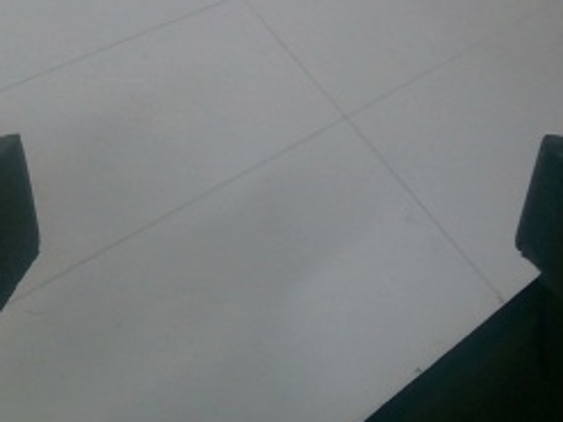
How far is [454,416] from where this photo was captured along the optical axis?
190mm

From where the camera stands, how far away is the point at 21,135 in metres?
0.205

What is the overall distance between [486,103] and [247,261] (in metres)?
0.153

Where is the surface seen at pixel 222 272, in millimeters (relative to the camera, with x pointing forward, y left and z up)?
(196, 24, -24)

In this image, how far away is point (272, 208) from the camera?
0.212 metres

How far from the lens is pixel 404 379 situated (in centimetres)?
19.3

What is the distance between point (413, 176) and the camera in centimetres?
23.3

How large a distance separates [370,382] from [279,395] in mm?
35

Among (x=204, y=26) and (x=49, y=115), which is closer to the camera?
(x=49, y=115)

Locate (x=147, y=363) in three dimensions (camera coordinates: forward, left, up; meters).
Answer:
(0.176, 0.049, -0.055)

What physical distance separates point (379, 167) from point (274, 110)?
0.056 meters

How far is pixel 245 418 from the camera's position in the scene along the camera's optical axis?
17.5 cm

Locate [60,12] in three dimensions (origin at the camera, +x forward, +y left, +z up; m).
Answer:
(0.237, 0.111, 0.100)

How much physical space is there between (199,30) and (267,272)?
0.132 metres

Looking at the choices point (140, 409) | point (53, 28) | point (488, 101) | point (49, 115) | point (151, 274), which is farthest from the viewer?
point (488, 101)

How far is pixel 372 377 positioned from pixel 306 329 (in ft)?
0.099

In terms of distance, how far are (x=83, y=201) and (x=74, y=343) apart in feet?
0.187

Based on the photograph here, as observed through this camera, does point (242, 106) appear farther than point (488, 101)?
No

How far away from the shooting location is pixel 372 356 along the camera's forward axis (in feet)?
0.636

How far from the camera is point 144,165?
21.0cm

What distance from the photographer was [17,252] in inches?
3.07

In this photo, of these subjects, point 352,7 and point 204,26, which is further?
point 352,7

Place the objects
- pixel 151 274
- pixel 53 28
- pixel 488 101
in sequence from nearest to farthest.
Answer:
pixel 151 274
pixel 53 28
pixel 488 101
